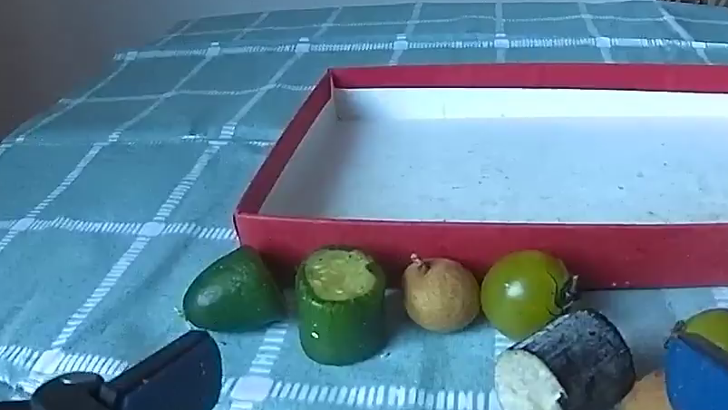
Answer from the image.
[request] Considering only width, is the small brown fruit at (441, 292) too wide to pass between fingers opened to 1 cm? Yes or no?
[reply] yes
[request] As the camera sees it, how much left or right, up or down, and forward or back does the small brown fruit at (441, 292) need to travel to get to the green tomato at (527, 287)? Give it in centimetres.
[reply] right by 2.9, up by 0.3, back by 1.2
